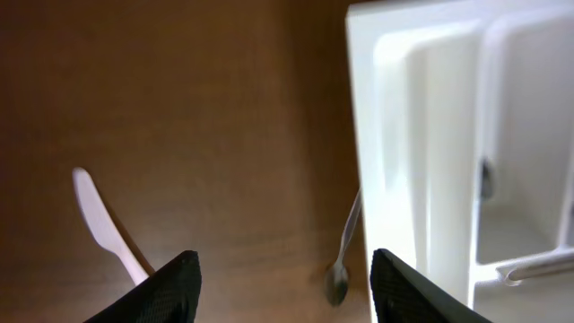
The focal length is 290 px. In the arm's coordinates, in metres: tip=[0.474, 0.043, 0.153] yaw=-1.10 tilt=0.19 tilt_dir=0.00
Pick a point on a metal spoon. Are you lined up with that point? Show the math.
Metal spoon: pixel (335, 274)
Where the gripper would land: (270, 147)
Offset right in the picture ≈ 0.068 m
Offset up in the picture ≈ -0.138 m
Picture right, in the arm's axes = (cos(yaw), sin(yaw)) = (cos(-1.10), sin(-1.10)) = (0.454, -0.891)
Picture up, in the arm's axes = (-sin(yaw), cos(yaw)) = (0.891, 0.454)
Move = offset right · picture right + offset up · picture up = 0.068 · (0.454, -0.891) + (-0.138) · (0.891, 0.454) = (-0.092, -0.123) m
Goal = tip + move = (0.474, 0.043) + (-0.092, -0.123) = (0.382, -0.080) m
Distance to move = √((-0.092)² + (-0.123)²) = 0.154 m
Lined up (within 0.02 m)? 0.154 ≥ 0.02, so no
